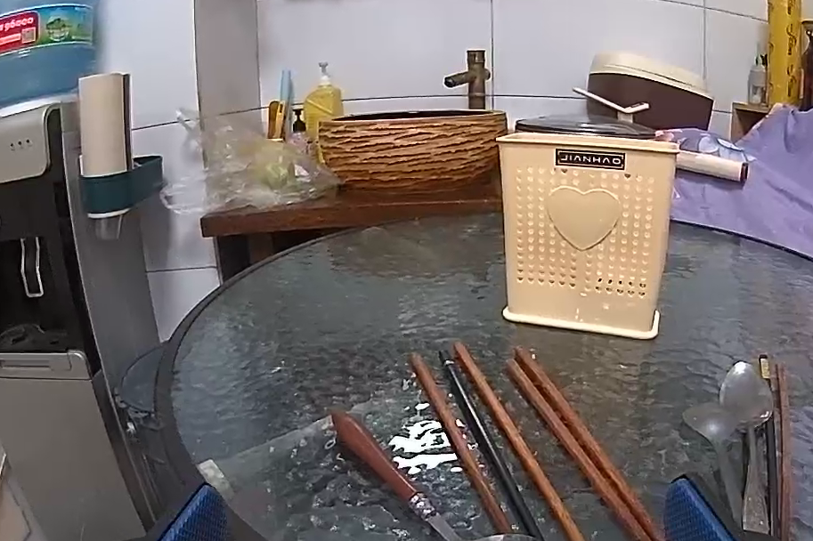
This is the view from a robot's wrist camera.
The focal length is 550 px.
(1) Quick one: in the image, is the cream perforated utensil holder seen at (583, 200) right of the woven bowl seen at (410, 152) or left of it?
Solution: right
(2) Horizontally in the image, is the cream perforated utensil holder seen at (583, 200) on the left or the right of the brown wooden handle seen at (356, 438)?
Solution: right
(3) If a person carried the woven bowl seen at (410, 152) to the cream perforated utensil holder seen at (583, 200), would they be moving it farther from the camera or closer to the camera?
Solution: closer
